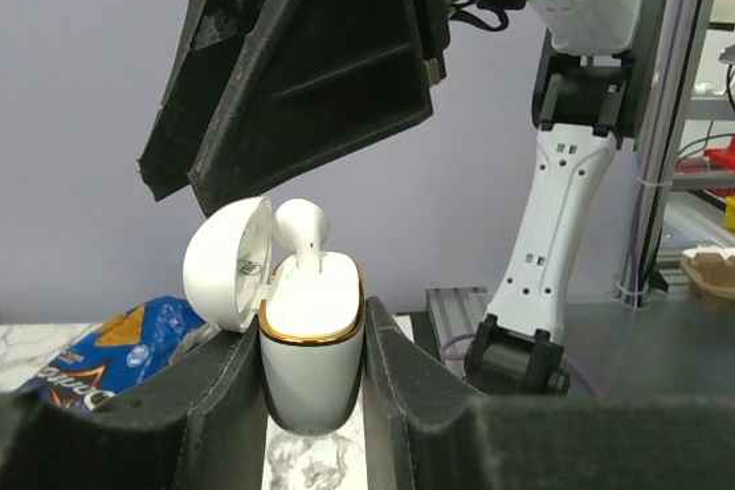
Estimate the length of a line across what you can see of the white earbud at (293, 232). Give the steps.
Real span ≈ 1.4 cm
Edges: (273, 228), (324, 240)
Span in pixels = √((324 - 273)² + (240 - 228)²) = 52 px
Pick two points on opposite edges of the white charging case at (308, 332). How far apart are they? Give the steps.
Real span ≈ 5.2 cm
Edges: (220, 211), (356, 398)
Span in pixels = √((356 - 220)² + (398 - 211)²) = 231 px
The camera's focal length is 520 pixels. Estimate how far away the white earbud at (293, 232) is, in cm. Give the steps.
Distance = focal length × real span / span in pixels = 520 × 1.4 / 52 = 14.0 cm
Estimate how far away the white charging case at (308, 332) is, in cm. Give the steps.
Distance = focal length × real span / span in pixels = 520 × 5.2 / 231 = 11.7 cm
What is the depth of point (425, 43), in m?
0.177
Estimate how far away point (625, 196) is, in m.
0.716
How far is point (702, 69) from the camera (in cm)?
65.2
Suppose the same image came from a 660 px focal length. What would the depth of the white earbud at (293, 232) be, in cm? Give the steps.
Distance = focal length × real span / span in pixels = 660 × 1.4 / 52 = 17.8 cm
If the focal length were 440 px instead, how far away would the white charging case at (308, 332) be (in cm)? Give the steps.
Distance = focal length × real span / span in pixels = 440 × 5.2 / 231 = 9.9 cm
